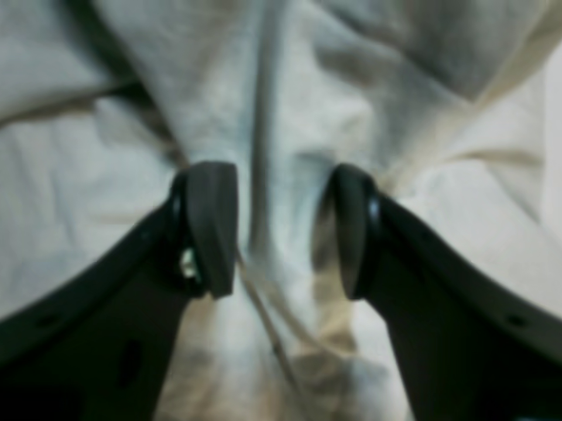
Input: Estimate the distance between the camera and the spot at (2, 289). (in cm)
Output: Looks like 13.5cm.
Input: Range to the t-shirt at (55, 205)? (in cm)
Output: About 13.2cm.
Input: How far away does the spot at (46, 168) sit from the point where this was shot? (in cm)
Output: Roughly 12.9cm from the viewpoint.
